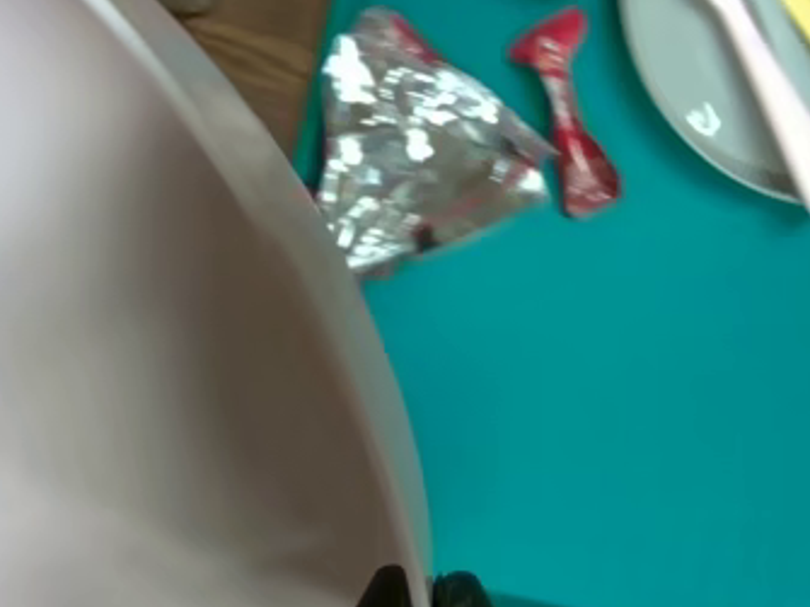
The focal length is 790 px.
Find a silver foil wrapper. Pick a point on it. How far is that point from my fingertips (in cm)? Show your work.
Where the fingertips would meet: pixel (417, 605), depth ≈ 9.5 cm
Silver foil wrapper: pixel (436, 155), depth ≈ 32.6 cm
Ahead = object depth - fingertip depth = 32.6 - 9.5 = 23.1 cm
Right of the fingertips ≈ 0.6 cm
Down from the fingertips ≈ -10.5 cm
Total distance = √(ahead² + right² + down²) = √(23.1² + 0.6² + (-10.5)²) = 25.4 cm
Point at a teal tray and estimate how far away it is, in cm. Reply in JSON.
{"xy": [668, 359], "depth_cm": 35.6}
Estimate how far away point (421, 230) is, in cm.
32.1
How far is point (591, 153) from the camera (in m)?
0.333
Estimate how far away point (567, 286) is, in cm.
35.2
